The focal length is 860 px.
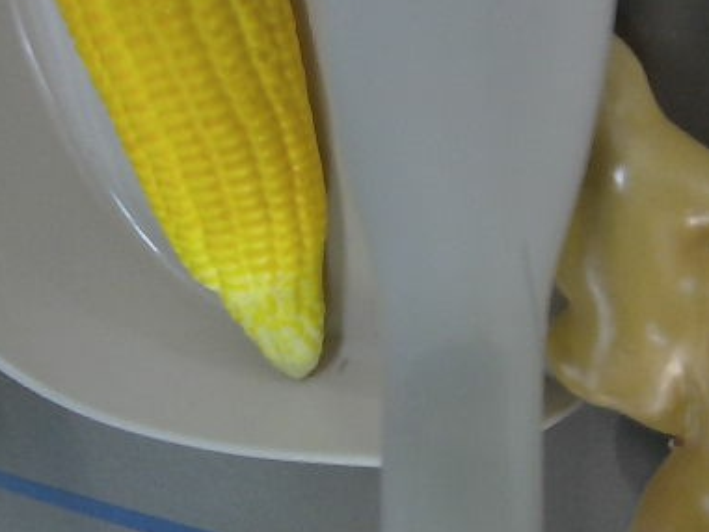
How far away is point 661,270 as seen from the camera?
0.543ft

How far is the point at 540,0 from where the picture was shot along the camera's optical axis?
0.128m

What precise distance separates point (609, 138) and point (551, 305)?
0.141 ft

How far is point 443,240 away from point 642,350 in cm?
6.5

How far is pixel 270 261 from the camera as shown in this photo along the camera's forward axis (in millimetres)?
203

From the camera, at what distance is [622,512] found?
222 millimetres

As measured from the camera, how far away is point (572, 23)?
13.2 cm

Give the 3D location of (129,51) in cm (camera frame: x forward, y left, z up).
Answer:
(18.4, 4.8, 4.6)

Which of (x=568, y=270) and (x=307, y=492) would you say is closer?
(x=568, y=270)

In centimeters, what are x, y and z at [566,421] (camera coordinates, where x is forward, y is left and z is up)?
(22.1, -5.5, -4.0)

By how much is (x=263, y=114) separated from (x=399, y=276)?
0.070m

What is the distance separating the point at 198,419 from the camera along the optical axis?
214 millimetres

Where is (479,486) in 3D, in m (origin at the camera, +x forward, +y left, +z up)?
(0.127, -0.018, -0.033)

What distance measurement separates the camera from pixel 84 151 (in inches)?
10.06

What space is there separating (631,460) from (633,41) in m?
0.104

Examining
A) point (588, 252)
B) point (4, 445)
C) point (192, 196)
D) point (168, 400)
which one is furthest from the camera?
point (4, 445)

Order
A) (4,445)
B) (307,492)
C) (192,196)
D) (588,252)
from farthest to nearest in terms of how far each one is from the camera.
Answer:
(4,445)
(307,492)
(192,196)
(588,252)

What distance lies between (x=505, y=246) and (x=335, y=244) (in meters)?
0.089

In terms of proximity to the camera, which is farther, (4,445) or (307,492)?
(4,445)

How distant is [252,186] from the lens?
0.195 metres

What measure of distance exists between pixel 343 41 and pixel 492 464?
6.9cm

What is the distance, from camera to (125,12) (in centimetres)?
18.0
